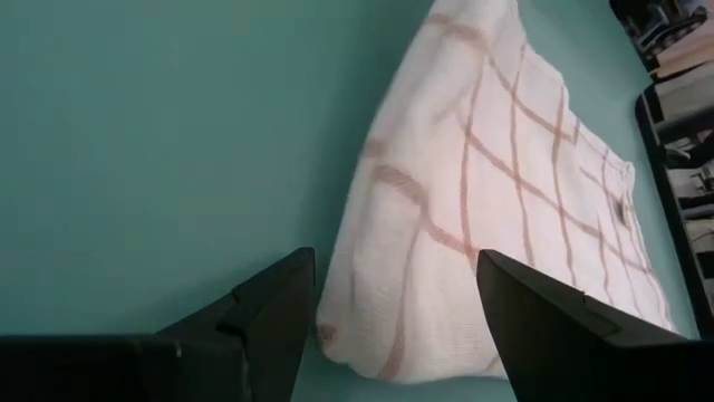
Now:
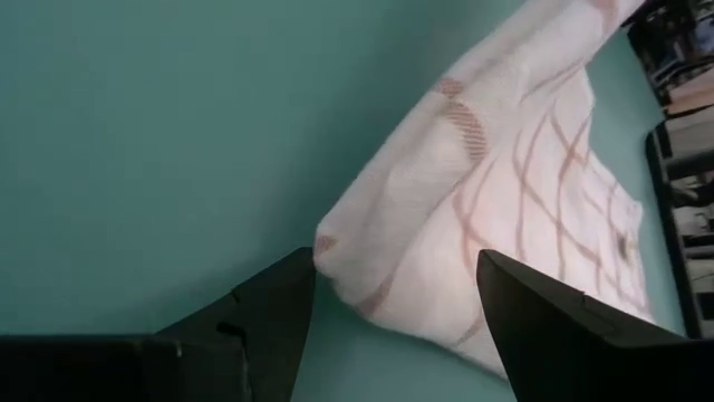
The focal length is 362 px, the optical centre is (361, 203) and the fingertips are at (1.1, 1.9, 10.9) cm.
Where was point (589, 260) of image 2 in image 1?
[592, 236]
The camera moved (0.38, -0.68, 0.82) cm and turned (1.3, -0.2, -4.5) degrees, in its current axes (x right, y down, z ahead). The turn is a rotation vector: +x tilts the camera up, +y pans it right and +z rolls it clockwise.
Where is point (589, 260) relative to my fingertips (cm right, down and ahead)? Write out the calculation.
In image 1: (592, 236)
Lens distortion: small
Corrected for the turn = (592, 236) rotated by (-1.3, 0.2, 4.5) degrees = (591, 263)
Shift in y = 263 - 260 = 3 px, too small to triangulate
Depth ~ 25.2 cm
Right of the camera ~ 16.1 cm
Down from the camera ~ 4.0 cm
From the fingertips = (right, down, depth) - fingertips = (16.1, 4.0, 25.2) - (1.1, 1.9, 10.9) = (15.0, 2.1, 14.3) cm
Between the fingers? no
